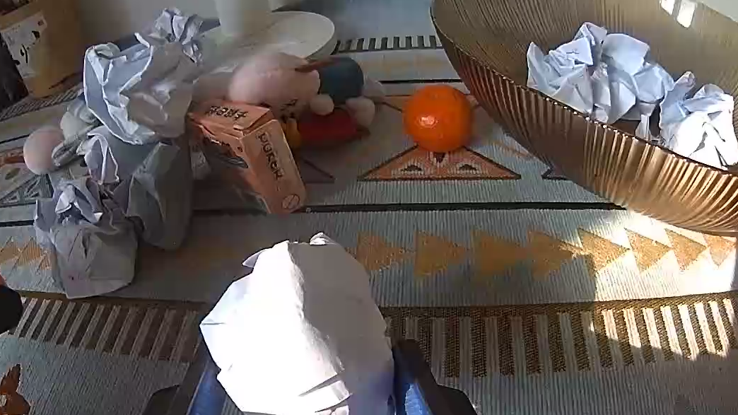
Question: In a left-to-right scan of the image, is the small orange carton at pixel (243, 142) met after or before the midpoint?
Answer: before

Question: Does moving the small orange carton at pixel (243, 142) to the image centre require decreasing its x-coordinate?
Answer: no

